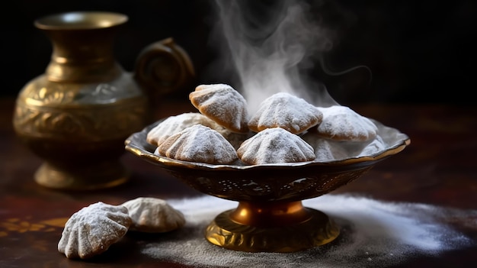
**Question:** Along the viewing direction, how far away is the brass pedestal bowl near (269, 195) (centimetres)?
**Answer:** 87.7 cm.

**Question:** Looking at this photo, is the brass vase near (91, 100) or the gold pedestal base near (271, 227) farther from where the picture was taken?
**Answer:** The brass vase.

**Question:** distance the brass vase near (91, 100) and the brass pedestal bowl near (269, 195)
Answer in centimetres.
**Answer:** 26.1 cm.

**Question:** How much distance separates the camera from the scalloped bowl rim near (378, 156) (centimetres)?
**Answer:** 86.8 cm.

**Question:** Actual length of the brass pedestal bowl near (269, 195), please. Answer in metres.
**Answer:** 0.207 m.

